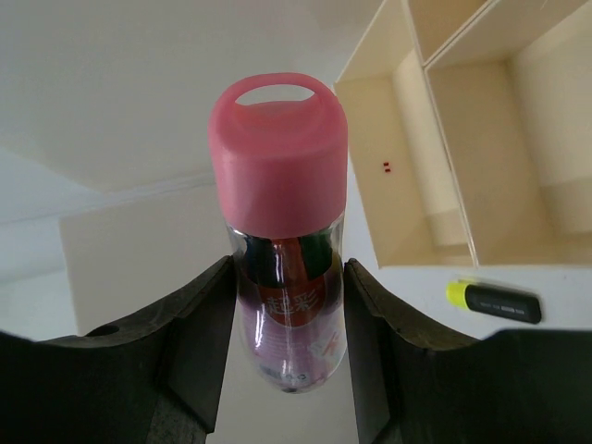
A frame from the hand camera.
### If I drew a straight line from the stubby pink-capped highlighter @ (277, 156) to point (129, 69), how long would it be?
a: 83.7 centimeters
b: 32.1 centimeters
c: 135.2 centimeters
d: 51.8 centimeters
b

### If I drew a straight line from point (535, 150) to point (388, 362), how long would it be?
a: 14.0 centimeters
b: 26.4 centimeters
b

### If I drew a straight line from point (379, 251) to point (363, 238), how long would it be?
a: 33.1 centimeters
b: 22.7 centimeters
b

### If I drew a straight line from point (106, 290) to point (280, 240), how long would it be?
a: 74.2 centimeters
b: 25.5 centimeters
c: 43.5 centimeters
a

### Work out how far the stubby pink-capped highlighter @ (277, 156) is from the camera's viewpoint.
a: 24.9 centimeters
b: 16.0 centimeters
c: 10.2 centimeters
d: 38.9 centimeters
c

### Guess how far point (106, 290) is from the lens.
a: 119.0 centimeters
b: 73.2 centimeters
b

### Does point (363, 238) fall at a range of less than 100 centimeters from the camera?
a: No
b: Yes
b

